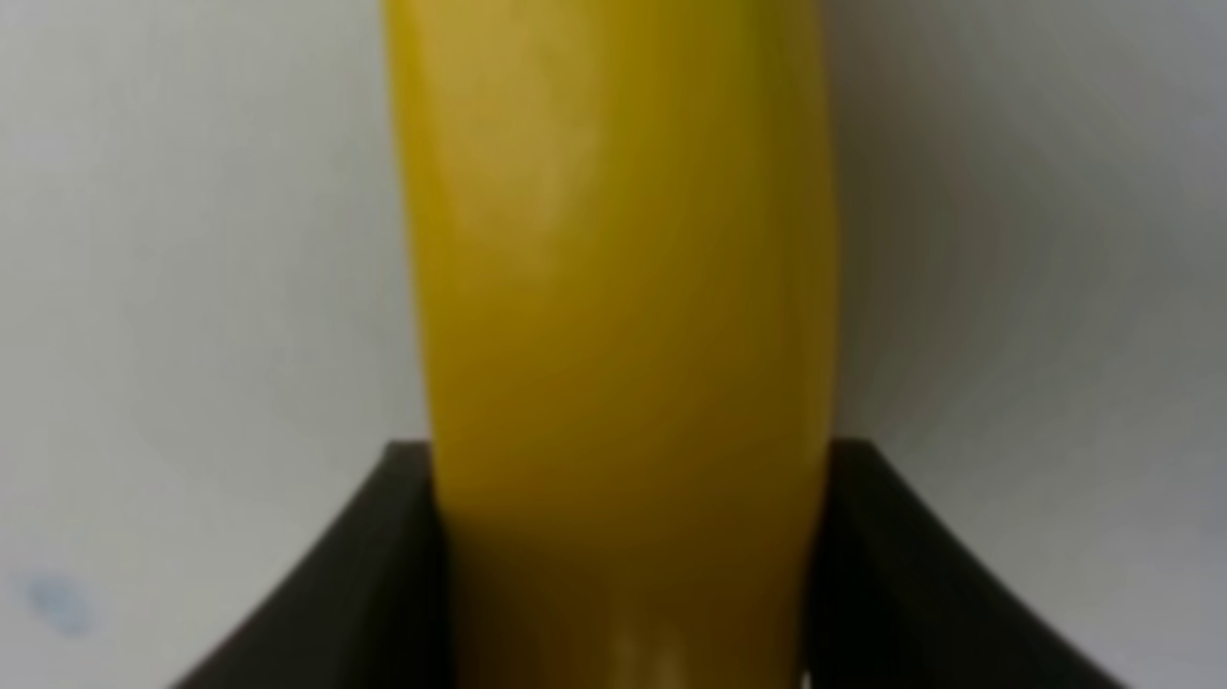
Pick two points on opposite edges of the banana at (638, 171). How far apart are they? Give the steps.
True size ≈ 3.1 cm
Edges: (406, 191), (831, 155)
Size in the image = √((831 - 406)² + (191 - 155)²) = 427 px
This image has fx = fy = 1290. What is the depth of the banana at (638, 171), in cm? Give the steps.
Depth = focal length · true size / size in the image = 1290 · 3.1 / 427 = 9.4 cm
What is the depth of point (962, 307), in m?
0.12
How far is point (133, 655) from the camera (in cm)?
14.4
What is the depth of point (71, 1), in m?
0.12
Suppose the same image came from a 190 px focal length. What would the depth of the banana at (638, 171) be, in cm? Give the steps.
Depth = focal length · true size / size in the image = 190 · 3.1 / 427 = 1.4 cm
